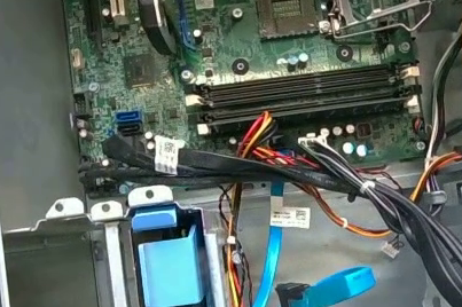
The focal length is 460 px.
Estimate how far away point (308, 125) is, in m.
0.315
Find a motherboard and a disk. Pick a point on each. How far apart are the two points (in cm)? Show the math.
Motherboard: at (273, 34), depth ≈ 32.3 cm
Disk: at (167, 269), depth ≈ 17.9 cm
Offset across the image ≈ 15.2 cm
Depth offset = 32.3 - 17.9 = 14.4 cm
Total distance = √(offset across the image² + depth offset²) = √(15.2² + 14.4²) = 20.9 cm
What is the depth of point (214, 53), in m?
0.326
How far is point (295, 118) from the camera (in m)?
0.305
